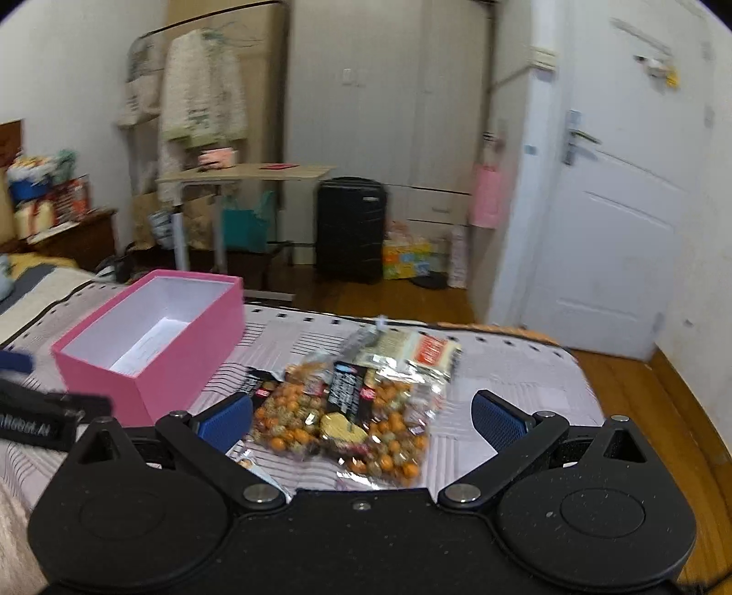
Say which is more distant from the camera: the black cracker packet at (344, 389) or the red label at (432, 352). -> the red label
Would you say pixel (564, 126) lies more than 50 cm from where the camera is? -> yes
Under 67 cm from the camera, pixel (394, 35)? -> no
